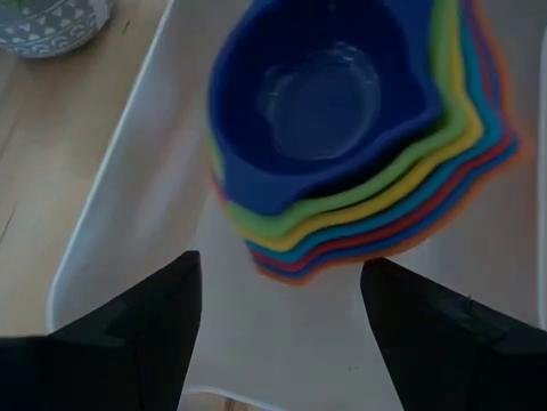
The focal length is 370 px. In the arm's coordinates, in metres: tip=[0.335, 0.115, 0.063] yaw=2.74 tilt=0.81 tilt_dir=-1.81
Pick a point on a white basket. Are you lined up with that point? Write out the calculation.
White basket: pixel (288, 355)
Spot straight below the gripper: (302, 310)
Offset right in the picture ~ -0.007 m
Offset up in the picture ~ -0.019 m
Picture right, in the arm's axes = (cos(yaw), sin(yaw)) = (cos(2.74), sin(2.74)) = (-0.920, 0.391)
Picture up, in the arm's axes = (-sin(yaw), cos(yaw)) = (-0.391, -0.920)
Move = offset right * picture right + offset up * picture up = -0.007 * (-0.920, 0.391) + (-0.019) * (-0.391, -0.920) = (0.014, 0.015) m
New position = tip + move = (0.335, 0.115) + (0.014, 0.015) = (0.349, 0.130) m
Distance to move = sqrt(0.014**2 + 0.015**2) = 0.021 m
Lined up (within 0.02 m)? 0.021 >= 0.02, so no
